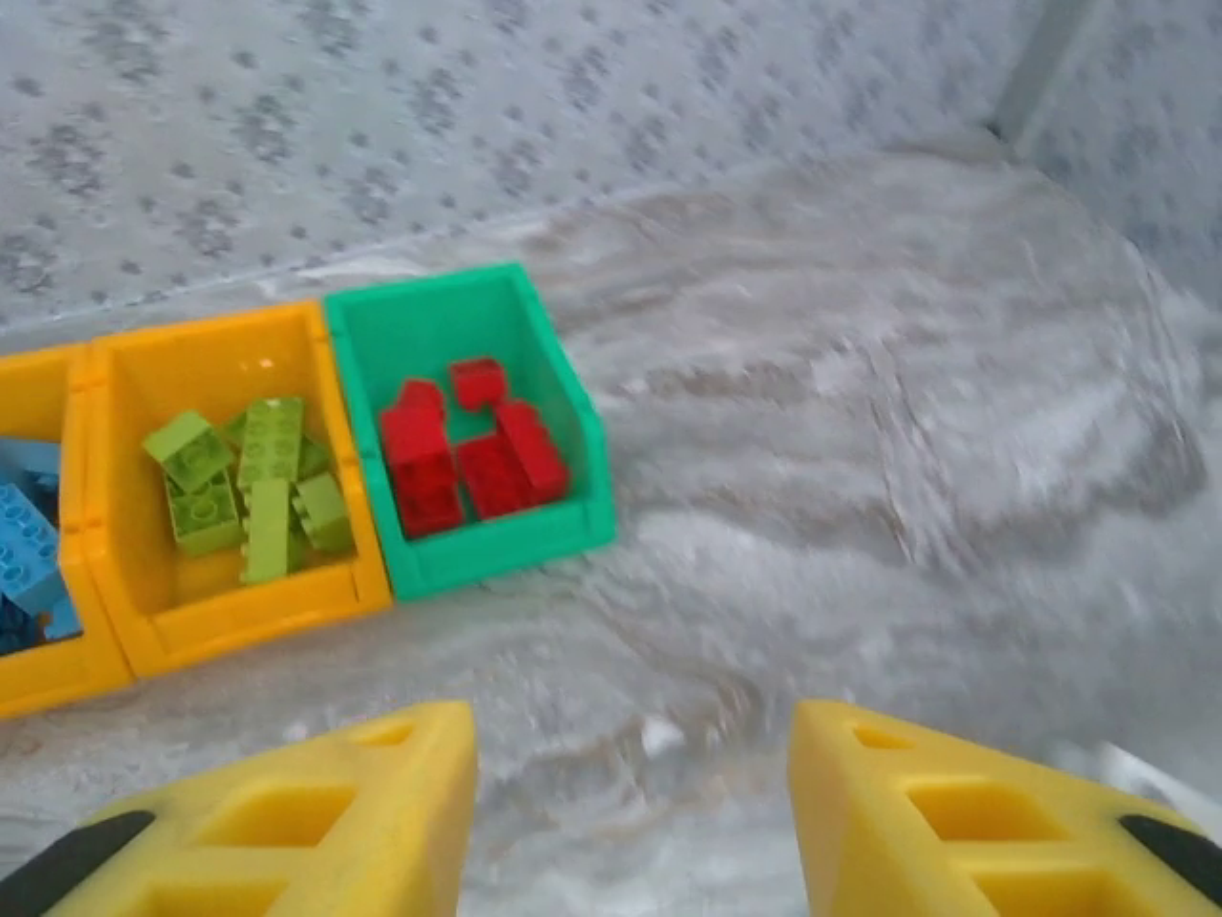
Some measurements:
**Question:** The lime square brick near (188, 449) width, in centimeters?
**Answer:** 3.2 cm

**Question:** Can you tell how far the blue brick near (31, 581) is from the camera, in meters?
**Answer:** 0.343 m

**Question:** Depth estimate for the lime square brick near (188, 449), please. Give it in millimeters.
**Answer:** 401 mm

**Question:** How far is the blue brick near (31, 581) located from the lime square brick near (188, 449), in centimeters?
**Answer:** 9.3 cm

